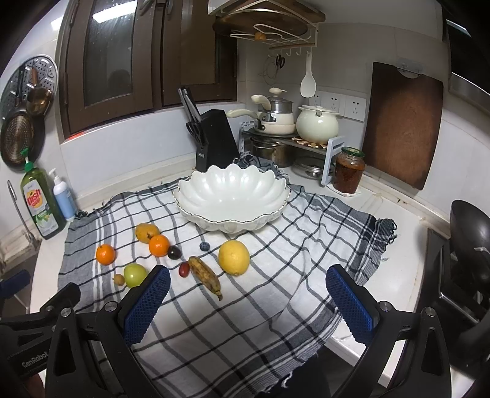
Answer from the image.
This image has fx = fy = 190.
If the rule is 'grab the jar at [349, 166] unless it is farther from the camera than the lemon', should the jar be grabbed? Format: JSON
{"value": "no"}
Suppose a cable pulls the jar and the lemon toward the lens at the same speed. Does the lemon arrive first? Format: JSON
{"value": "yes"}
Suppose the image is a map with north at the top. Is the banana north of the jar? Format: JSON
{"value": "no"}
In this photo, which edge of the banana faces toward the jar: left or right? Format: JSON
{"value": "right"}
Trading the positions of the lemon and the jar, which of them, the jar or the lemon, moves to the right? Format: JSON
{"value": "the lemon"}
Trimming the picture strip by strip from its top, does the banana survive longer than the jar? Format: JSON
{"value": "yes"}
